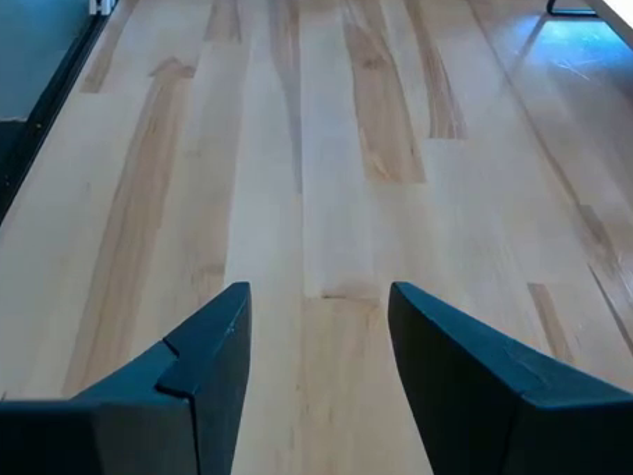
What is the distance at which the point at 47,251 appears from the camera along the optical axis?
10.06 inches

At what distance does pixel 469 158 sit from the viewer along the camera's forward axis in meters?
0.338

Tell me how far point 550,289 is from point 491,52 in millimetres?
265

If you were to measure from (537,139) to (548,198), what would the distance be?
0.207 ft

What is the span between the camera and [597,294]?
0.888 ft

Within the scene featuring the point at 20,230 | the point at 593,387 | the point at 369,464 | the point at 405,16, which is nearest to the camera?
the point at 593,387

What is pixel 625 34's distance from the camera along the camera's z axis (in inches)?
15.44

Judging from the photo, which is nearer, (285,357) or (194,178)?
(285,357)

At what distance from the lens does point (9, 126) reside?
31.9 centimetres

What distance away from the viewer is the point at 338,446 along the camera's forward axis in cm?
20.5

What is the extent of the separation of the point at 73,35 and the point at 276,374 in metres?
0.373

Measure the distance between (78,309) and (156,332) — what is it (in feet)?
0.148

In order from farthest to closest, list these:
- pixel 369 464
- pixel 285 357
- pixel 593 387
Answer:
pixel 285 357
pixel 369 464
pixel 593 387

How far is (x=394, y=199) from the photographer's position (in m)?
0.305

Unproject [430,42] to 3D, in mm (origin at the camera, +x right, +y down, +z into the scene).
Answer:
(108, -186, 439)

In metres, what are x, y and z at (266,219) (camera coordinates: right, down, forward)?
(-0.032, -0.011, 0.285)

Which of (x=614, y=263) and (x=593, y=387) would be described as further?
(x=614, y=263)

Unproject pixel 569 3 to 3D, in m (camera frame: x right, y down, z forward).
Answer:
(0.269, -0.250, 0.497)

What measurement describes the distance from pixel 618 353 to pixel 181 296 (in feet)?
0.771

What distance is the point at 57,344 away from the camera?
0.222 m

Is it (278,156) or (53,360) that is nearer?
(53,360)

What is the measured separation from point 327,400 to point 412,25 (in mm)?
388

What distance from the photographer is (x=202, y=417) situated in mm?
64
